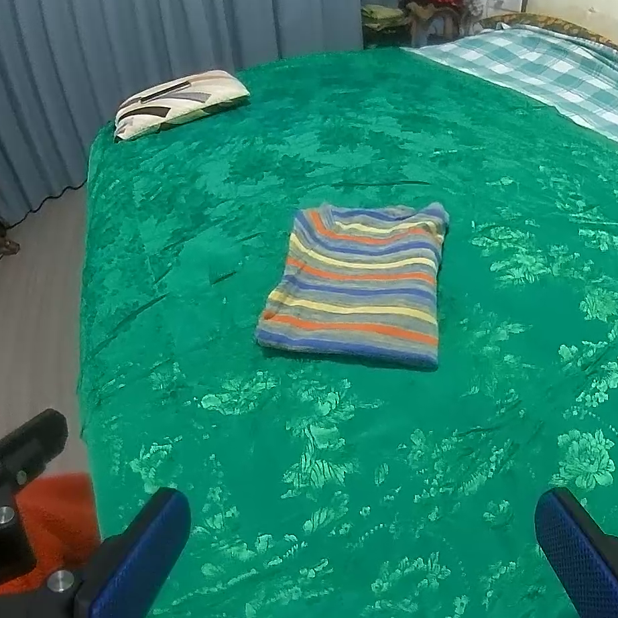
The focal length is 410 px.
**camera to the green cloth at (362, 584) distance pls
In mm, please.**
280 millimetres

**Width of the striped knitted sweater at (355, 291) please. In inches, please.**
6.6 inches

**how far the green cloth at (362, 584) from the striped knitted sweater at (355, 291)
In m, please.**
0.286 metres

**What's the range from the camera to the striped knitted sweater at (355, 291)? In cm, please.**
42.6 centimetres

